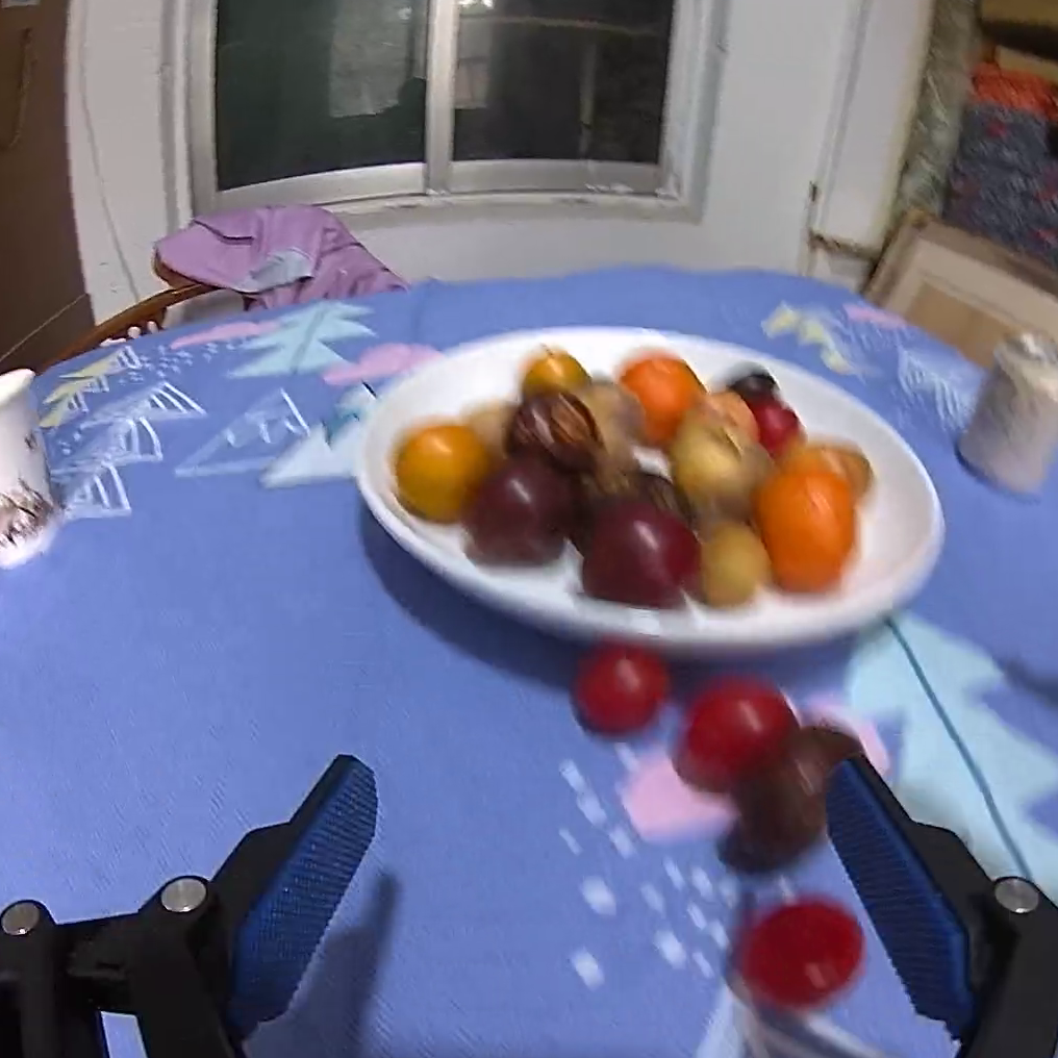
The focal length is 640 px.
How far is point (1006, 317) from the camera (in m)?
1.048
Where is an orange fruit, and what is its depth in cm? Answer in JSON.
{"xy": [803, 508], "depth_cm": 21.8}
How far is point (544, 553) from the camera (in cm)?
22.8
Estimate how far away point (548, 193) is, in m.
1.241
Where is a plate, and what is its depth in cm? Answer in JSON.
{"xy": [901, 523], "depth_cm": 25.7}
